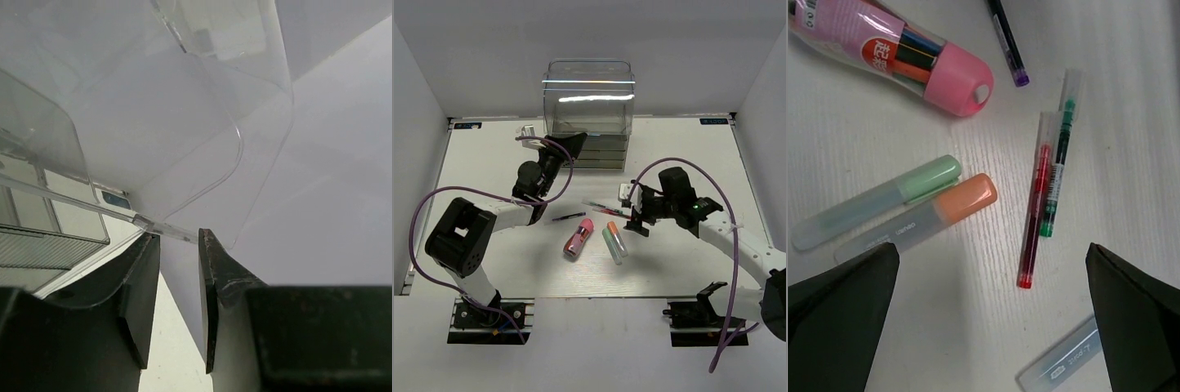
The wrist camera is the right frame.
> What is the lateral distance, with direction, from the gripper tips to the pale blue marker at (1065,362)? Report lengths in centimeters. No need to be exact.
5 centimeters to the right.
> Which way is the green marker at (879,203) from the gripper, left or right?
Left.
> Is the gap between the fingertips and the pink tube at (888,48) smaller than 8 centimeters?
No.
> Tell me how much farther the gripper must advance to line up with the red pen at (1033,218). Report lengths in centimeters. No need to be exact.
Roughly 9 centimeters.
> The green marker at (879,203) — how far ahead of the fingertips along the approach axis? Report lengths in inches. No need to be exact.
Roughly 3 inches.
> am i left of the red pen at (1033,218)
Yes.
